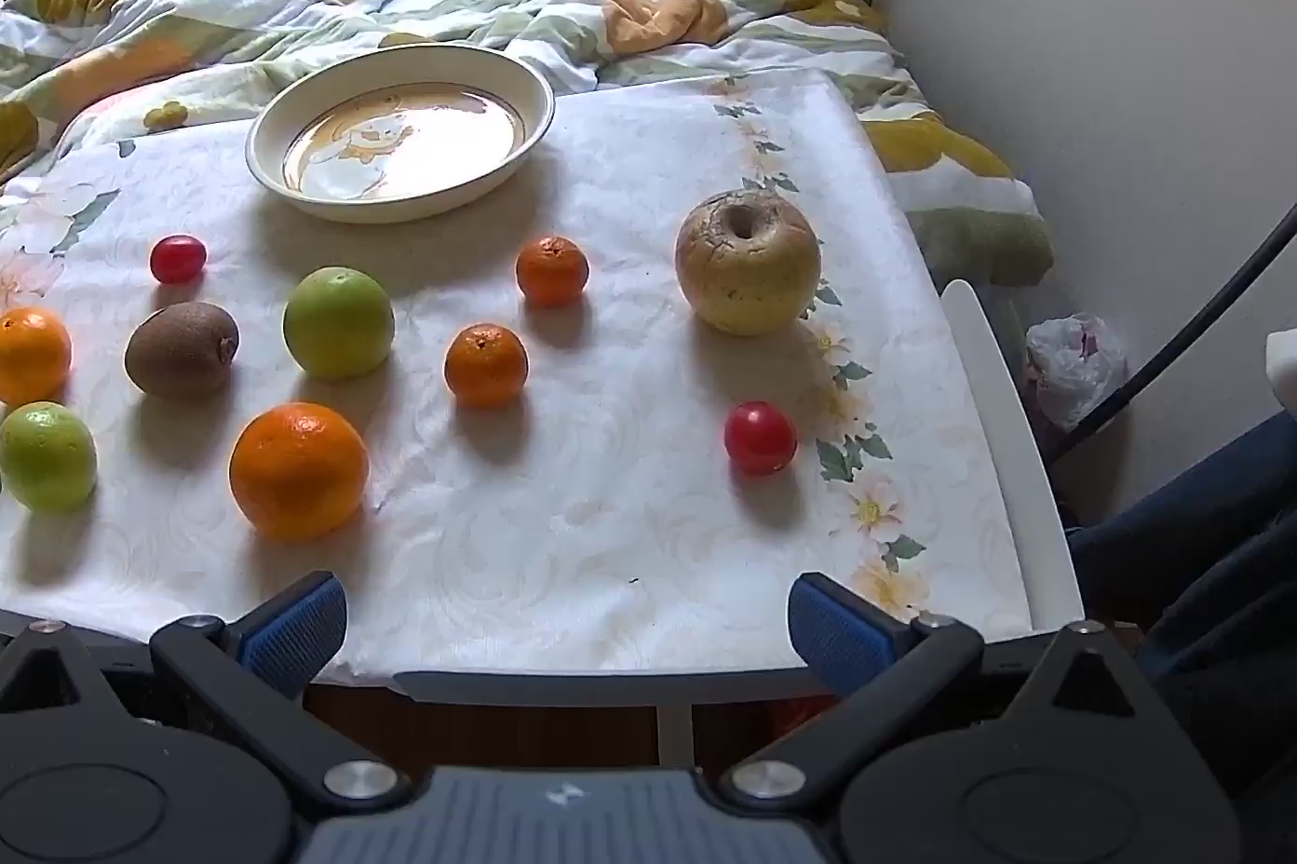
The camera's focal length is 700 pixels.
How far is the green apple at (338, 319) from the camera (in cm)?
31.6
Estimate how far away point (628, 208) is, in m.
0.39
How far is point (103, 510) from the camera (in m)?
0.27
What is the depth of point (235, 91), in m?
0.75
